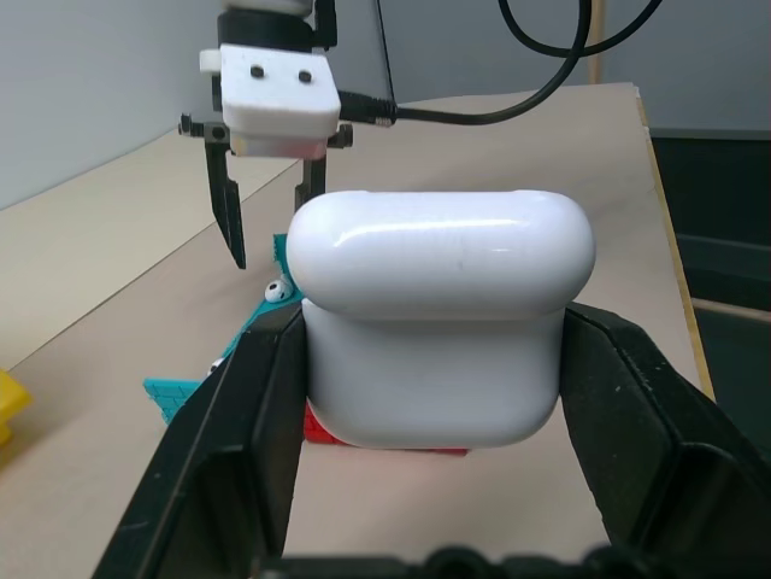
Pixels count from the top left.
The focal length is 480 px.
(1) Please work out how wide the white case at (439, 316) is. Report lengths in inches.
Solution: 1.9
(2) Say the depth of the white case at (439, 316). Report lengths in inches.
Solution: 3.1
